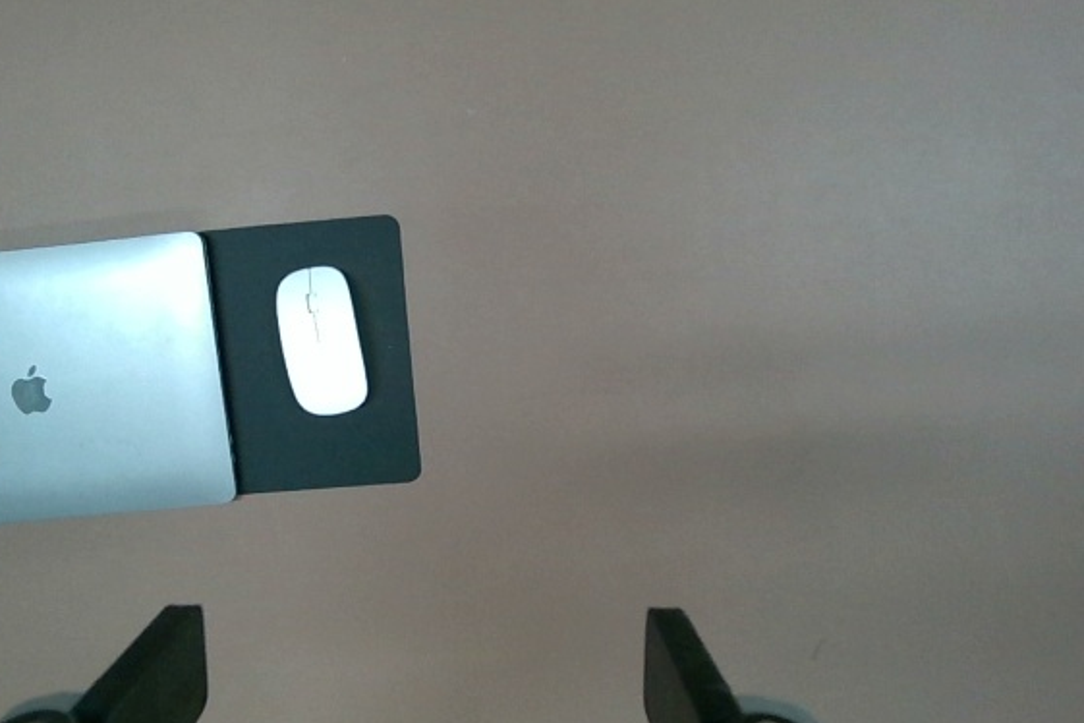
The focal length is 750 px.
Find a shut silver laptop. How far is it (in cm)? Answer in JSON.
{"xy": [31, 385], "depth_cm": 57.9}
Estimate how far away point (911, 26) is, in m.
0.553
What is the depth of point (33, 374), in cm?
57.8
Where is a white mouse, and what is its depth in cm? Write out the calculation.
Location: (321, 341)
Edge pixels: (306, 270), (334, 414)
Size in the image = sqrt((334 - 306)^2 + (414 - 270)^2) = 147 px
Real size: about 11.2 cm
Depth = focal length * real size / size in the image = 750 * 11.2 / 147 = 57.1 cm
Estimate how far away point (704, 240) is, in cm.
57.1
